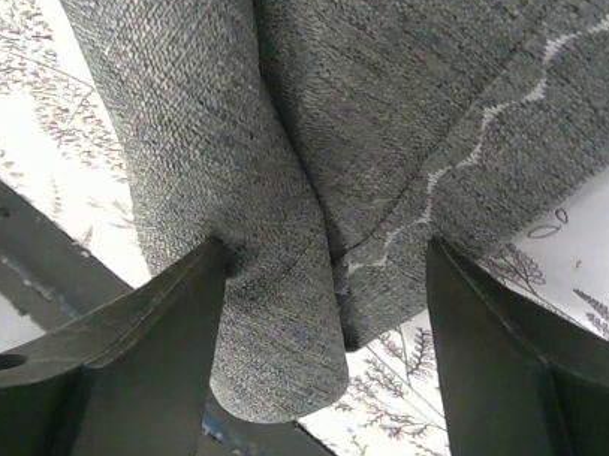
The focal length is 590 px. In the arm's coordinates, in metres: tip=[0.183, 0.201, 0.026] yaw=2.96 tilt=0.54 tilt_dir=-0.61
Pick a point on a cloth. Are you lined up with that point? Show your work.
Cloth: at (368, 36)
Where the gripper would land: (348, 224)
Gap right in the picture ≈ 0.003 m
Gap up in the picture ≈ 0.053 m
Picture right, in the arm's axes = (cos(yaw), sin(yaw)) = (cos(2.96), sin(2.96)) = (-0.984, 0.181)
Picture up, in the arm's axes = (-sin(yaw), cos(yaw)) = (-0.181, -0.984)
Move = gap right · picture right + gap up · picture up = 0.003 · (-0.984, 0.181) + 0.053 · (-0.181, -0.984) = (-0.013, -0.052) m
Target = tip + move = (0.183, 0.201) + (-0.013, -0.052) = (0.170, 0.149) m
Length of the move = √((-0.013)² + (-0.052)²) = 0.054 m
Lined up (within 0.02 m)? 0.054 ≥ 0.02, so no
